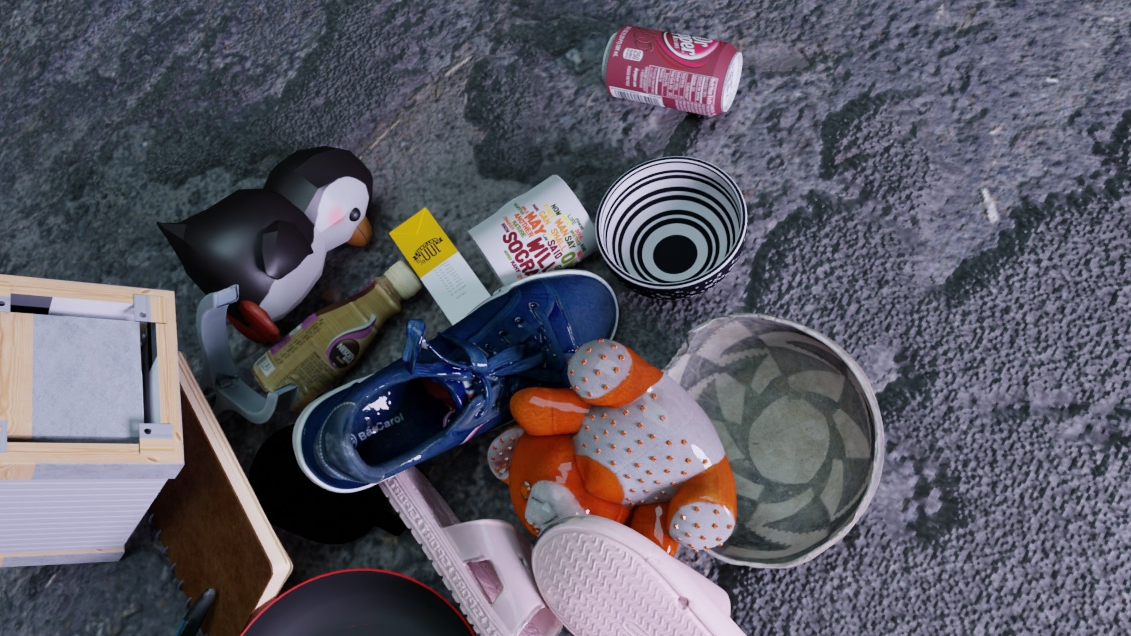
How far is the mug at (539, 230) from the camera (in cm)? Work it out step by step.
Edges: (489, 265), (584, 207)
Real size across the line of sight ≈ 9.7 cm
Apparent size = √((584 − 489)² + (265 − 207)²) = 111 px
Focal length ≈ 920 px
Distance from the camera = focal length × real size / apparent size = 920 × 9.7 / 111 = 80.4 cm
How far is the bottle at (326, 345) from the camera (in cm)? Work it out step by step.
Edges: (266, 391), (413, 270)
Real size across the line of sight ≈ 17.0 cm
Apparent size = √((413 − 266)² + (391 − 270)²) = 190 px
Distance from the camera = focal length × real size / apparent size = 920 × 17.0 / 190 = 82.3 cm
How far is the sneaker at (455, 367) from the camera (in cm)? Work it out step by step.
Edges: (293, 449), (617, 299)
Real size across the line of sight ≈ 26.7 cm
Apparent size = √((617 − 293)² + (449 − 299)²) = 357 px
Distance from the camera = focal length × real size / apparent size = 920 × 26.7 / 357 = 68.8 cm
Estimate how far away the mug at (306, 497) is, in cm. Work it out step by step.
Edges: (265, 439), (399, 535)
Real size across the line of sight ≈ 13.4 cm
Apparent size = √((399 − 265)² + (535 − 439)²) = 165 px
Distance from the camera = focal length × real size / apparent size = 920 × 13.4 / 165 = 74.7 cm
